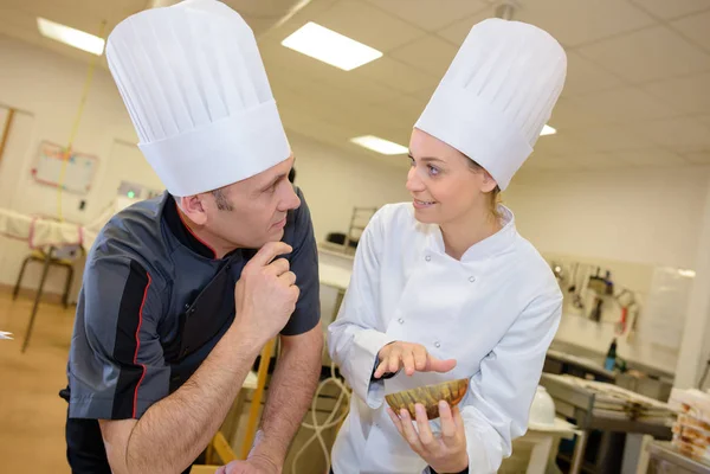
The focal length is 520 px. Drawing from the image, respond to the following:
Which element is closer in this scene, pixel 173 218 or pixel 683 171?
pixel 173 218

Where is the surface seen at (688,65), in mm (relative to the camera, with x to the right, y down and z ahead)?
(2066, -1061, 3240)

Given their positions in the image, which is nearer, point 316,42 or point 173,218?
point 173,218

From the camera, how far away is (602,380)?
4.84 metres

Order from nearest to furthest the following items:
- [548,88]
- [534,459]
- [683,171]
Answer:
[548,88] < [534,459] < [683,171]

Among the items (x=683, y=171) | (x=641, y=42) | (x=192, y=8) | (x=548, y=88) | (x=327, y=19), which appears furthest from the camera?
(x=683, y=171)

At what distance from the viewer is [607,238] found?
5.88 m

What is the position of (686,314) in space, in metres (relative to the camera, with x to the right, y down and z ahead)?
(2.96, 0.69, 4.65)

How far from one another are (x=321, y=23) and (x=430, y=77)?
1.07 metres

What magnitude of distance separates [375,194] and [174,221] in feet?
26.1

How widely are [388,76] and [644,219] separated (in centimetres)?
318

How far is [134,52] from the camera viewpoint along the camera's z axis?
106 cm

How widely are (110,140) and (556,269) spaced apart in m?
6.07

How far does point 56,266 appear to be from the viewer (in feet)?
22.6

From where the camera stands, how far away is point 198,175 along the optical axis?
1125 millimetres

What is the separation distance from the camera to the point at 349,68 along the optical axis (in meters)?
4.67

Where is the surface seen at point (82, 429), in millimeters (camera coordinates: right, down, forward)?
(-595, 419, 1140)

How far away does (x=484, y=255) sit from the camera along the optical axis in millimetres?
1289

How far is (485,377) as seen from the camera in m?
1.20

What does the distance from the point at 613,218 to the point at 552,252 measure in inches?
34.8

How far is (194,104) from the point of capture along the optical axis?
109cm

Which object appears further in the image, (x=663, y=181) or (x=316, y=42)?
(x=663, y=181)

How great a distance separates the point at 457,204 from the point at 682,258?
4.90 meters
